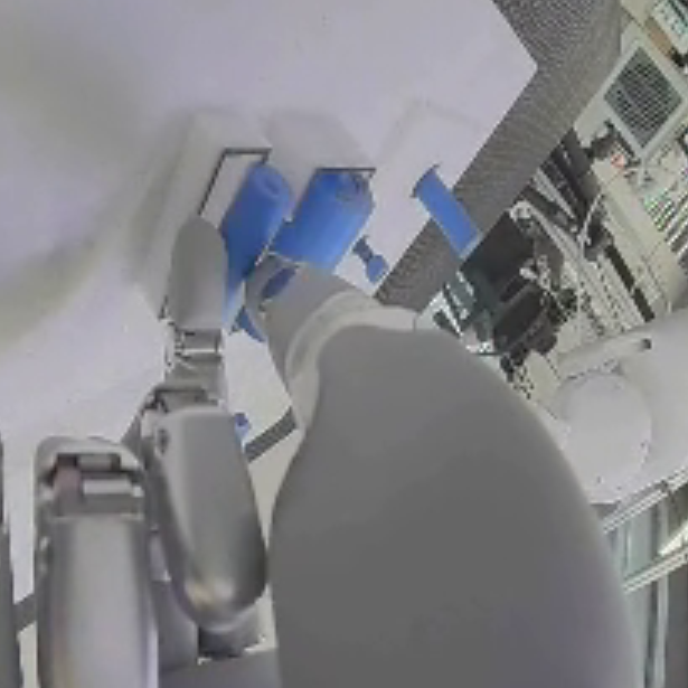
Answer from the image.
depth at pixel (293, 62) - 0.126 m
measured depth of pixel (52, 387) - 0.139 m
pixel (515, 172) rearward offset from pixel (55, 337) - 0.392 m
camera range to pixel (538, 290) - 1.692 m
